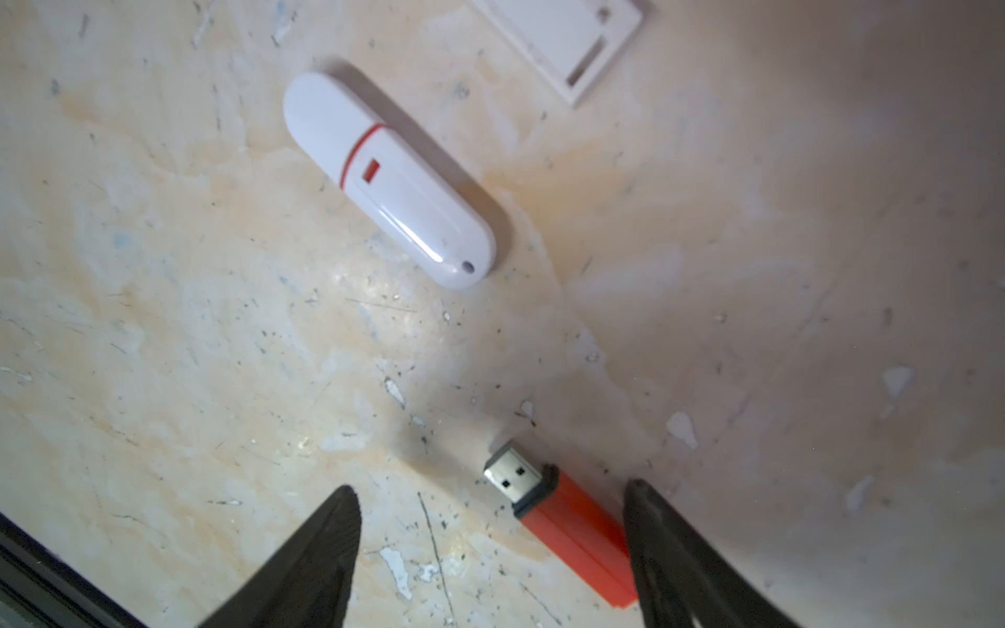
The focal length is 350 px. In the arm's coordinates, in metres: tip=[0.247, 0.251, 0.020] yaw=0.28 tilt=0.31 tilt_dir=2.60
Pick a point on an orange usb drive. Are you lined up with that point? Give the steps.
Orange usb drive: at (556, 511)
Going straight down, the gripper lands at: (496, 486)
Error right in the image ≈ 0.017 m
Error up in the image ≈ -0.001 m
Image right, in the arm's axes = (cos(yaw), sin(yaw)) = (cos(0.28), sin(0.28)) = (0.961, 0.276)
Image up, in the arm's axes = (-sin(yaw), cos(yaw)) = (-0.276, 0.961)
Move = error right * image right + error up * image up = 0.017 * (0.961, 0.276) + (-0.001) * (-0.276, 0.961) = (0.017, 0.004) m
Goal = tip + move = (0.247, 0.251) + (0.017, 0.004) = (0.264, 0.255) m
Distance to move = sqrt(0.017^2 + 0.004^2) = 0.017 m
Lined up (within 0.02 m)? 0.017 < 0.02, so yes
